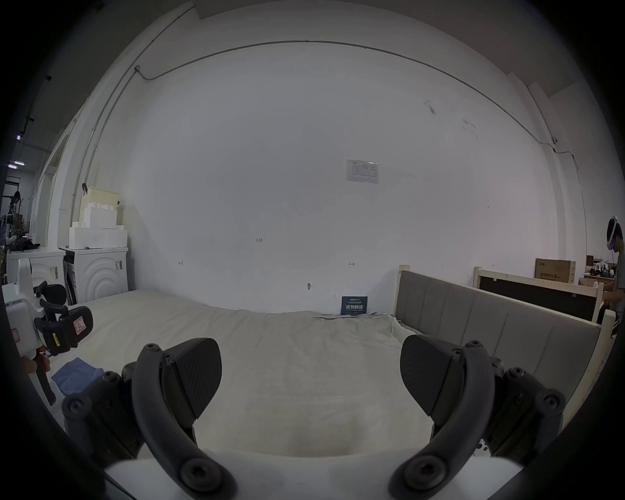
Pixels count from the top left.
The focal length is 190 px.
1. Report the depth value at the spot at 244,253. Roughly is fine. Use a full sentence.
The distance between the lens and the spot at 244,253 is 117 cm.
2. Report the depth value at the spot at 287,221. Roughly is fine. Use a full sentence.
The distance between the lens and the spot at 287,221 is 117 cm.
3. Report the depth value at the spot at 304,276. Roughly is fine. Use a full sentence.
The distance between the lens and the spot at 304,276 is 118 cm.
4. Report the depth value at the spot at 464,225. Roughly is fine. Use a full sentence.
The distance between the lens and the spot at 464,225 is 120 cm.
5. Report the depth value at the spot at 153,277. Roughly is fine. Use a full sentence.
The distance between the lens and the spot at 153,277 is 117 cm.
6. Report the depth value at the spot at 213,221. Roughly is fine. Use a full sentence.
The distance between the lens and the spot at 213,221 is 117 cm.
